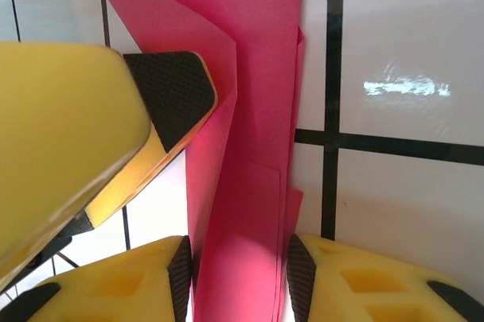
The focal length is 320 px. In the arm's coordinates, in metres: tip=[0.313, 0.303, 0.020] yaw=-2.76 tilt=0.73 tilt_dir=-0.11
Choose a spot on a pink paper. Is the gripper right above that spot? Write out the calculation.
Pink paper: at (247, 83)
Where the gripper would land: (250, 244)
Offset right in the image ~ 0.000 m
Offset up in the image ~ 0.048 m
Image right, in the arm's axes = (cos(yaw), sin(yaw)) = (cos(-2.76), sin(-2.76)) = (-0.928, -0.372)
Image up, in the arm's axes = (-sin(yaw), cos(yaw)) = (0.372, -0.928)
Move = offset right * image right + offset up * image up = 0.000 * (-0.928, -0.372) + 0.048 * (0.372, -0.928) = (0.018, -0.045) m
New position = tip + move = (0.313, 0.303) + (0.018, -0.045) = (0.331, 0.258) m
Distance to move = sqrt(0.018**2 + (-0.045)**2) = 0.048 m
Lined up (within 0.02 m)? 0.048 >= 0.02, so no
